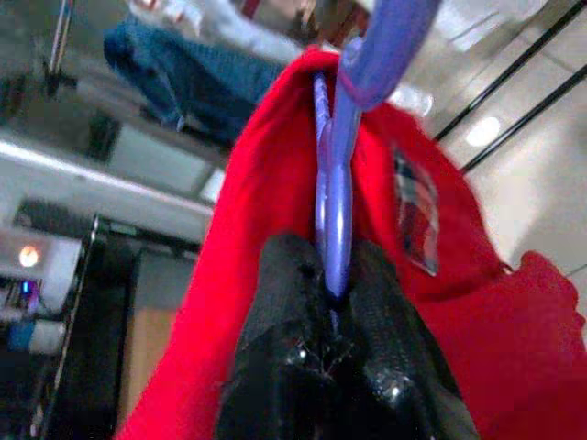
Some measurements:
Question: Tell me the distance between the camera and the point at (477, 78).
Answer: 90.9cm.

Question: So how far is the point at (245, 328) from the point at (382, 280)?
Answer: 2.7cm.

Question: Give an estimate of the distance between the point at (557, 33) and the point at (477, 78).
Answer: 17.6cm.

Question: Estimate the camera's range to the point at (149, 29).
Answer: 50.8cm.

